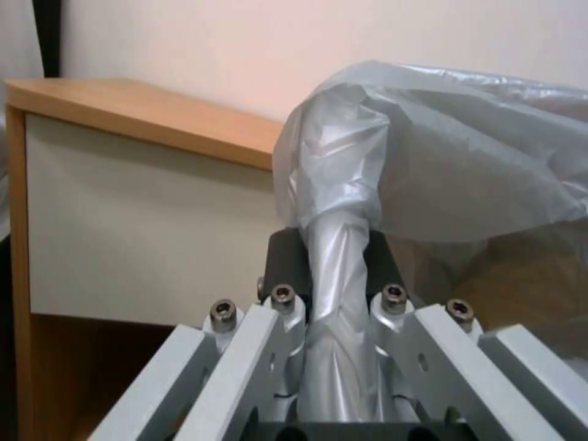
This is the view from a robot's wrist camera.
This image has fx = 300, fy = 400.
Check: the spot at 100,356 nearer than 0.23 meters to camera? no
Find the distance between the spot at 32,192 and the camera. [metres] 0.250 meters
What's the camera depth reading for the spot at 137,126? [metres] 0.242 meters
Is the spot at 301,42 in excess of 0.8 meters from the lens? no
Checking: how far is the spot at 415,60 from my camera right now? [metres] 0.640 meters
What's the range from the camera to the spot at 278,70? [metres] 0.587 meters
